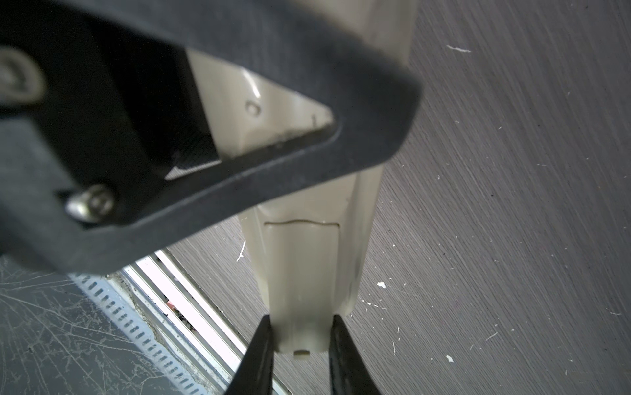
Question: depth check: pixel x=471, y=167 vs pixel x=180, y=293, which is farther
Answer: pixel x=180, y=293

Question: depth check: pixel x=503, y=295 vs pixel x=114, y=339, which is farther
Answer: pixel x=114, y=339

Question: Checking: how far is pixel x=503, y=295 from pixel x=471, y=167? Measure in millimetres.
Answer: 155

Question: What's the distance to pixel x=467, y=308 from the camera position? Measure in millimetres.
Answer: 269

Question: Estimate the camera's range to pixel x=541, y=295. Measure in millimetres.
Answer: 259

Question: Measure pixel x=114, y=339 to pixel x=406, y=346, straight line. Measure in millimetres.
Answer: 400

